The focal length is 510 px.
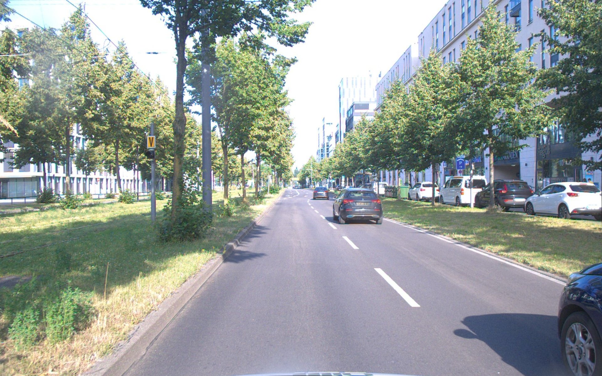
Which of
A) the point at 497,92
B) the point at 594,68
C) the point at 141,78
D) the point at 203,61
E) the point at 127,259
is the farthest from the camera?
the point at 141,78

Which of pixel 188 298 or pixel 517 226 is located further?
pixel 517 226

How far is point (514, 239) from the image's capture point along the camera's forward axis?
14.0 metres

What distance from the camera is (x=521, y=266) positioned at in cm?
1031

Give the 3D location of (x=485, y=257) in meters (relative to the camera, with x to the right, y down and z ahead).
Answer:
(4.06, 1.56, 11.45)

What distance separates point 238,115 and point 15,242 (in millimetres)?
13042

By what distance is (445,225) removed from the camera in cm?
1874

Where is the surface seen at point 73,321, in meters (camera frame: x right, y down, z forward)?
(-1.99, 1.11, 4.32)

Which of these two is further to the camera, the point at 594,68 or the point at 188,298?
the point at 594,68

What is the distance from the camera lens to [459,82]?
71.6ft

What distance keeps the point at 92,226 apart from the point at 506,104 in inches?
694

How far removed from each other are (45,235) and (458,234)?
12929 mm

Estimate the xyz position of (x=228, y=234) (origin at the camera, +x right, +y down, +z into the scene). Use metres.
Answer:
(-2.16, 1.32, 14.10)

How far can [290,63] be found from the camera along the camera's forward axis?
1306cm

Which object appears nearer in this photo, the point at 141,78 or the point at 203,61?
the point at 203,61

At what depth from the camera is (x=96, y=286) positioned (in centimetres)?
721

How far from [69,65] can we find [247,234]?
20.8 m

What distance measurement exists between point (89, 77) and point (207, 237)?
833 inches

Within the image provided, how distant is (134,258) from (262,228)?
30.3ft

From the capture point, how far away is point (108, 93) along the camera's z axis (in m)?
32.5

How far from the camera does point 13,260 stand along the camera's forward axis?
10174 mm

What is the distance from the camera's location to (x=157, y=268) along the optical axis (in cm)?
849

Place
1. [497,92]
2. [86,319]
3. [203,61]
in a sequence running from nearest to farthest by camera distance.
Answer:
[86,319]
[203,61]
[497,92]
